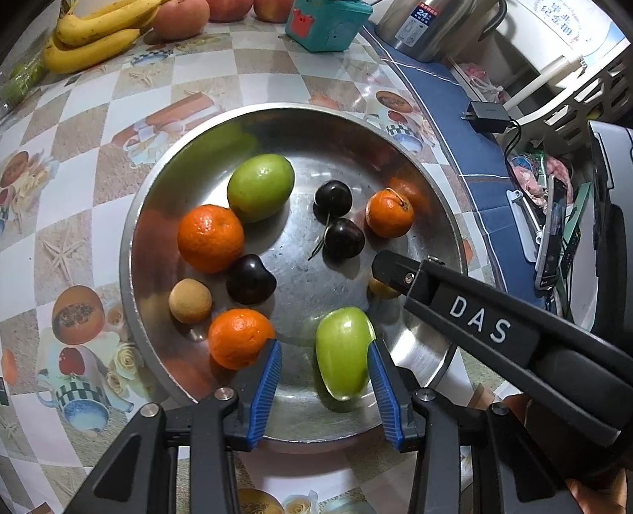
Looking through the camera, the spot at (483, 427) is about 0.056 meters away.
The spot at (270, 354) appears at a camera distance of 0.106 meters.
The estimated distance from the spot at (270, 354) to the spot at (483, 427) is 0.090 meters.
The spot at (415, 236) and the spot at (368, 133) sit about 0.096 meters from each other.
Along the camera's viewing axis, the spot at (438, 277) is 0.074 meters out.
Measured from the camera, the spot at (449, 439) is 0.051 meters away.
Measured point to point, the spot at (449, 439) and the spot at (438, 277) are 0.050 meters apart.
